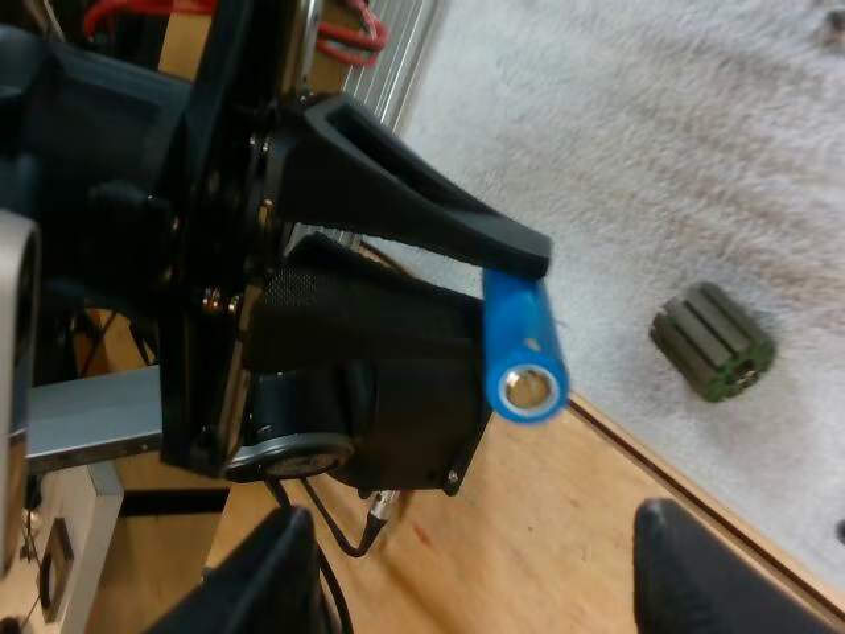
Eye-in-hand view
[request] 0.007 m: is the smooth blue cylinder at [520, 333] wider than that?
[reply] yes
